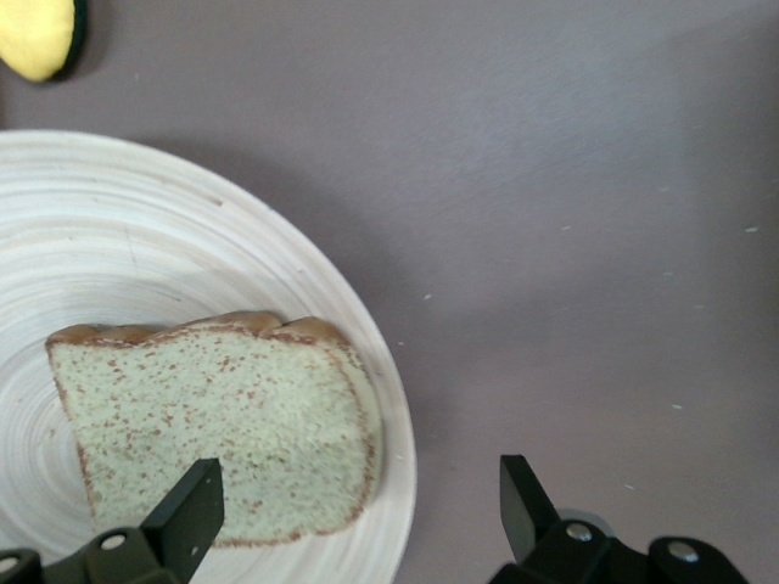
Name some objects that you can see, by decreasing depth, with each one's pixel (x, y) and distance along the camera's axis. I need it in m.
- bread slice: [289, 413]; 0.209 m
- white round plate: [94, 229]; 0.204 m

